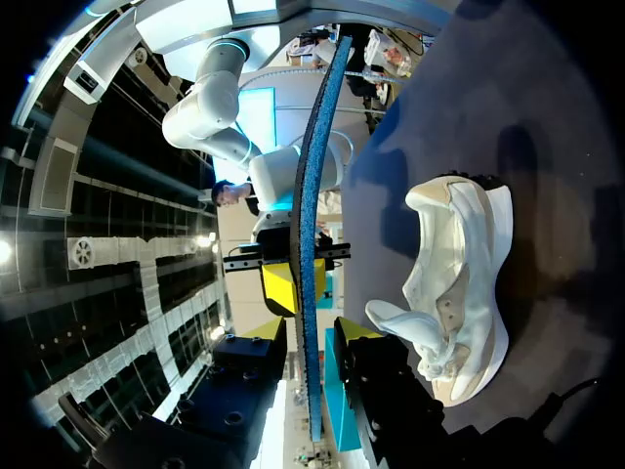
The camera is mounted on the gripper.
Estimate depth: point <206, 270>. (in m)
Answer: 6.38 m
How far into the scene is point <310, 298>, counting from the camera, in m?
Answer: 0.08 m
Estimate the camera's range to point <203, 349>. (in m)
Answer: 5.63 m
Estimate the camera's range to point <193, 260>. (in m)
Answer: 5.80 m
Of point <327, 183> and point <443, 156>, which lies nearer to the camera?
Answer: point <443, 156>
